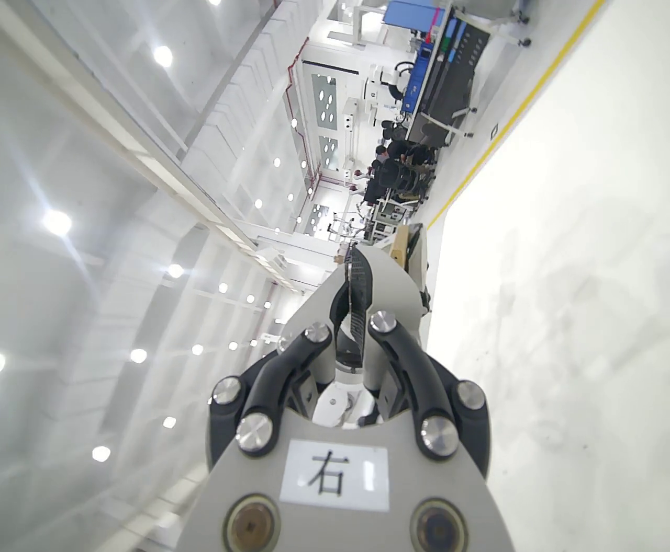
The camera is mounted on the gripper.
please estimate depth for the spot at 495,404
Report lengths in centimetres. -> 27.3 centimeters
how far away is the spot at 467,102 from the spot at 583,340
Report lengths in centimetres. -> 408.1 centimeters
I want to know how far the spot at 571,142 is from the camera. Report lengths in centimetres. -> 24.8 centimeters
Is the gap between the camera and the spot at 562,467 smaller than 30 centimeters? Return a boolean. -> True
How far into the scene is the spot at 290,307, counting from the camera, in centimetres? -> 711.1 centimeters
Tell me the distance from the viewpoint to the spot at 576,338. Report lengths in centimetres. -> 19.4 centimeters
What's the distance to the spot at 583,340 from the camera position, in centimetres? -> 18.7 centimeters
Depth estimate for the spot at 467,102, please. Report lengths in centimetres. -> 325.4 centimeters
